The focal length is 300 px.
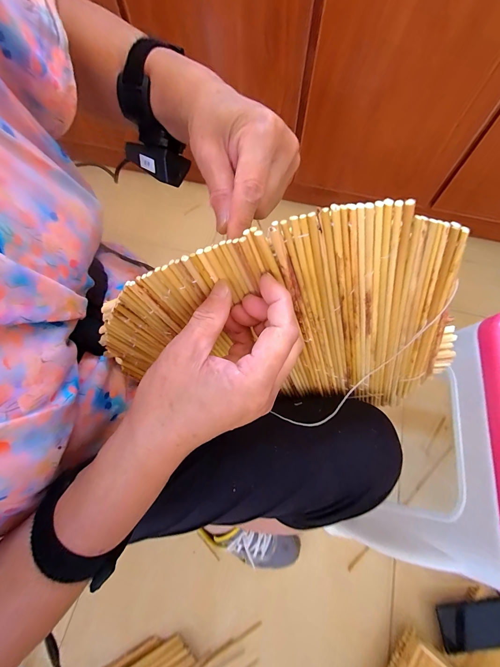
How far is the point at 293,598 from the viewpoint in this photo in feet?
1.969

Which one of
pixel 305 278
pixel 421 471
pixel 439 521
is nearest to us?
pixel 305 278

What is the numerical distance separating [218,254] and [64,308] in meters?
0.123

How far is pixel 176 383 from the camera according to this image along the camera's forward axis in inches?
6.59

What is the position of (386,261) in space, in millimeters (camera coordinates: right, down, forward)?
(88, -47, 193)

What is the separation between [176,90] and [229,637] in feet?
2.733

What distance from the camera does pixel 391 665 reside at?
1.701 feet

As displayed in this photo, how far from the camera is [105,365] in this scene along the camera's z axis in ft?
0.883

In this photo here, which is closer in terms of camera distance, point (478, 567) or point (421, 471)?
point (478, 567)

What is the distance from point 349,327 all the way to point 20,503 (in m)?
0.274

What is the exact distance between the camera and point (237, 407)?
0.166 meters

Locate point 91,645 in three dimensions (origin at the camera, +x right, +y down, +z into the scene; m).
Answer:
(-0.319, 0.628, 0.597)

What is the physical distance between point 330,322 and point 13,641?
30.8cm

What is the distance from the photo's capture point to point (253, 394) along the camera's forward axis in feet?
0.546

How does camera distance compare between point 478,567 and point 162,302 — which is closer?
point 162,302

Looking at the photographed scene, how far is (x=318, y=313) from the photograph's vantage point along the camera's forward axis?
232mm

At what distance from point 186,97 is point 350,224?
0.170 metres

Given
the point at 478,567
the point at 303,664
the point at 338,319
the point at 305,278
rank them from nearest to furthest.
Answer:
the point at 305,278 < the point at 338,319 < the point at 478,567 < the point at 303,664

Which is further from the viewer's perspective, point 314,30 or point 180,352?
point 314,30

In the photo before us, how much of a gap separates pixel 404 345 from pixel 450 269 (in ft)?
0.274

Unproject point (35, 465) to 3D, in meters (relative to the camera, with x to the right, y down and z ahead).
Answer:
(-0.140, 0.086, 0.194)

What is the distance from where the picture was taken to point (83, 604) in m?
0.677

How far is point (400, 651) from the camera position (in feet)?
1.713
